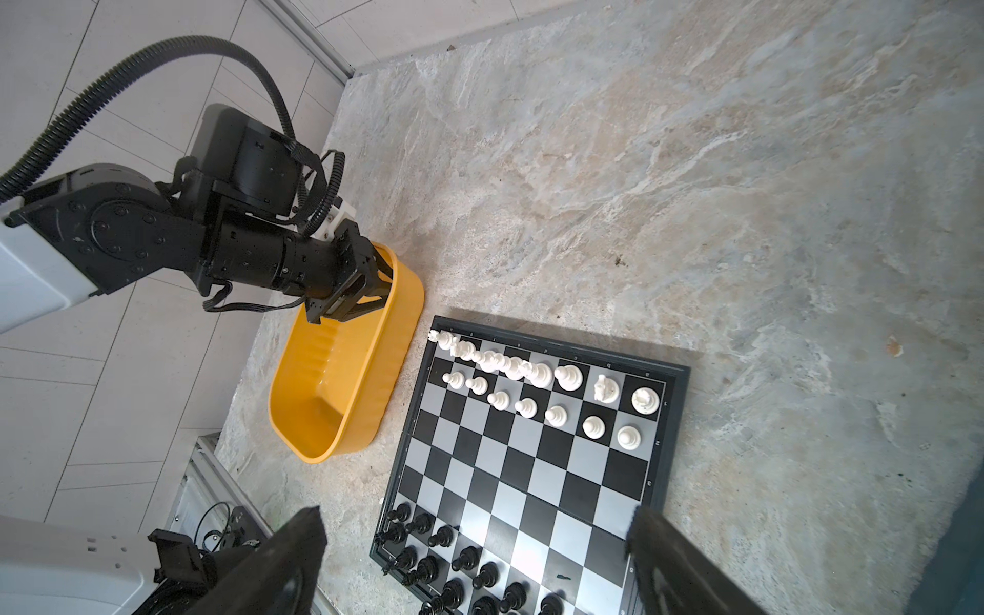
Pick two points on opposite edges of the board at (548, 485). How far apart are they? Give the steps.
Actual span ≈ 25.1 cm
Opposite edges: (396, 454), (661, 508)
Span in the image = sqrt((661 - 396)^2 + (508 - 454)^2) = 270 px
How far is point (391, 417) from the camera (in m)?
0.42
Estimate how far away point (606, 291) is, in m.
0.32
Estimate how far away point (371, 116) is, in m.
0.60
